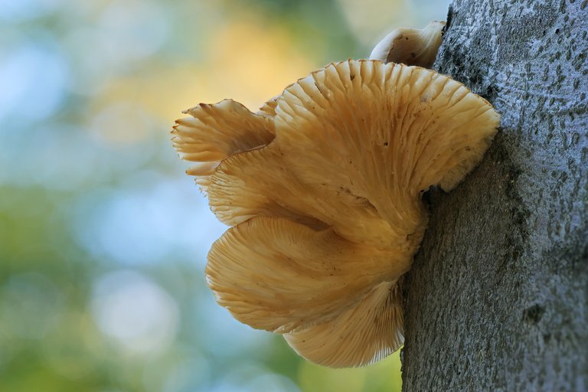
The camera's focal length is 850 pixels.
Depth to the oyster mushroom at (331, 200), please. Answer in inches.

Approx. 15.6 inches.

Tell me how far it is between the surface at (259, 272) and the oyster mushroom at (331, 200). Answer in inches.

Approx. 1.9 inches.

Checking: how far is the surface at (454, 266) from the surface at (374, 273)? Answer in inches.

Approx. 2.0 inches.

